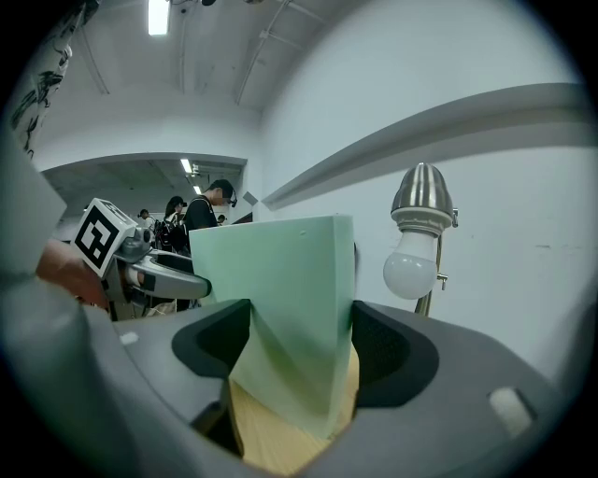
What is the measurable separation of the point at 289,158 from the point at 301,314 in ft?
4.32

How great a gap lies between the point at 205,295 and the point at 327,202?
98.1 centimetres

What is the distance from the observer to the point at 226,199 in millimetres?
1131

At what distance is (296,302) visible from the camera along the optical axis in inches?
2.92

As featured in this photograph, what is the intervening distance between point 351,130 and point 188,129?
2.19 metres

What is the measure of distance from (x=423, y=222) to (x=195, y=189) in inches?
261.10

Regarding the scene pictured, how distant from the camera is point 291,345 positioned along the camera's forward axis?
79 millimetres

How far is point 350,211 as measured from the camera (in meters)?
0.83

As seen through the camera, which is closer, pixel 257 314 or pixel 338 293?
pixel 338 293

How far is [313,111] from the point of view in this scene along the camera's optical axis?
0.84 metres

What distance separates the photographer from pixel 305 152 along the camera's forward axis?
3.142 feet

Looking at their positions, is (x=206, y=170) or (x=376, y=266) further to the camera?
(x=206, y=170)

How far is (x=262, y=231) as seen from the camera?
83mm

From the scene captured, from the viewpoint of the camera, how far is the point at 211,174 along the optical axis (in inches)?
144.48

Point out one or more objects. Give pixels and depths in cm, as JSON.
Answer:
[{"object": "white bulb", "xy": [410, 266], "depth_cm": 9.2}, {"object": "board", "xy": [295, 308], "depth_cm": 7.5}]

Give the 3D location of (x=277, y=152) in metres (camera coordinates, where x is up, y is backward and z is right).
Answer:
(0.871, -1.379, -0.224)

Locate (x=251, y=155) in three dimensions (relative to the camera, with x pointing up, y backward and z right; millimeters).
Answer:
(1161, -1871, -695)

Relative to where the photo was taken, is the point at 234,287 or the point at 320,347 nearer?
the point at 320,347
